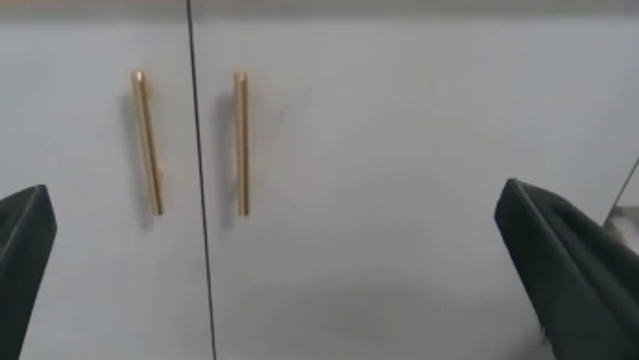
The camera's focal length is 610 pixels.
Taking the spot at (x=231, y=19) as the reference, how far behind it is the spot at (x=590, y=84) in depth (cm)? 7.9
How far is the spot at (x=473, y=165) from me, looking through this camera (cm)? 57.2
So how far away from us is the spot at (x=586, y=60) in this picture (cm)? 51.3
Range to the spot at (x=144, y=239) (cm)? 58.7
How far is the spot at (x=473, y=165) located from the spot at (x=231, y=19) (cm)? 26.0
